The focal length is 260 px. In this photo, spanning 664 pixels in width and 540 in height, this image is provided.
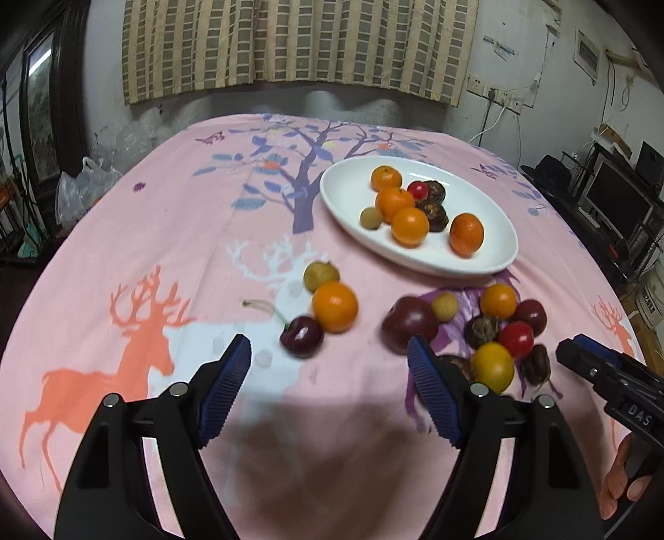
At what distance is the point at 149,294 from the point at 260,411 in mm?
138

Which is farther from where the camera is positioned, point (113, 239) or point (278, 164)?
point (278, 164)

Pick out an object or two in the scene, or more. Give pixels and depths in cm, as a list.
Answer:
- cherry (302, 337): 16.4 cm
- dark plum (410, 322): 16.3 cm
- white plate (490, 216): 30.5 cm

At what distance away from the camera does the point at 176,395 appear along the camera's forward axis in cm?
6.5

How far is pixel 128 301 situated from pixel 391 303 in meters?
0.23

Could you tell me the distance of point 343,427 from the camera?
5.54 inches

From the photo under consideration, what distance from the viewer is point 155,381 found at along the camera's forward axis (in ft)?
0.46

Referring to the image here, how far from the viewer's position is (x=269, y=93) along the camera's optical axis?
2.721ft

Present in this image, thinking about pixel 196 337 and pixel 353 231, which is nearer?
pixel 196 337

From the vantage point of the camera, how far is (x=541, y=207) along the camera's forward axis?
39.0 cm

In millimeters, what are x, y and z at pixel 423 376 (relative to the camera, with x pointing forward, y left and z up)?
(93, -39, -42)

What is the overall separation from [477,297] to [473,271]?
0.04m

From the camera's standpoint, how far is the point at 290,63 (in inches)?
25.40

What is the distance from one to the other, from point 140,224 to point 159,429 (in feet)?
0.94

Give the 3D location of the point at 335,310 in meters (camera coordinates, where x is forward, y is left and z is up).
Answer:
(0.174, -0.004, -0.025)

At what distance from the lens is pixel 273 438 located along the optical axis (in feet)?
0.43

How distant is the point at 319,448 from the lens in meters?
0.13

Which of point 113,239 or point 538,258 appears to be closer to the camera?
point 113,239
